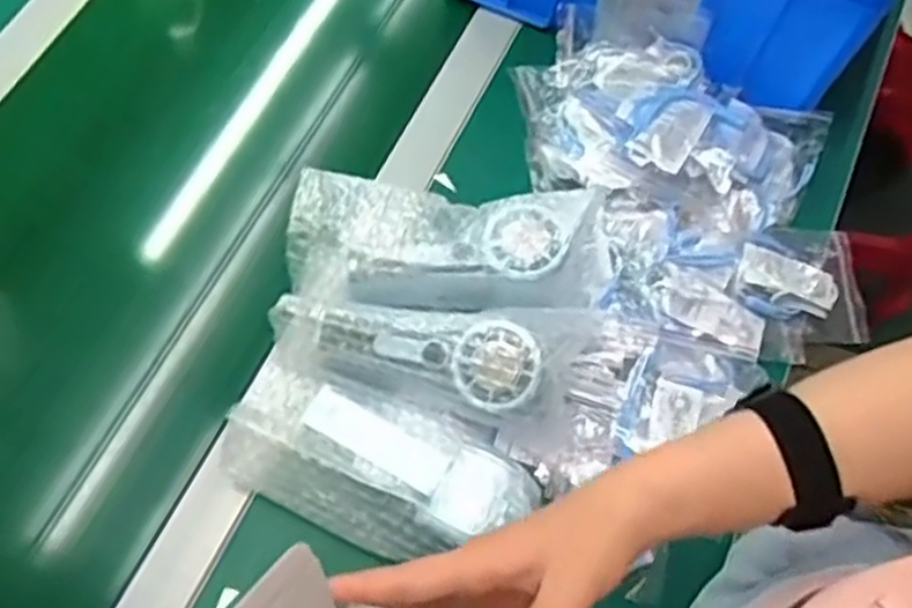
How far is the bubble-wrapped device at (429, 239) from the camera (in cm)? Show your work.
Opposite edges: (285, 233), (610, 257)
Physical size ≈ 22.3 cm
Apparent size = √((610 - 285)² + (257 - 233)²) = 326 px
Focal length ≈ 850 px
Depth = focal length · physical size / apparent size = 850 · 22.3 / 326 = 58.1 cm
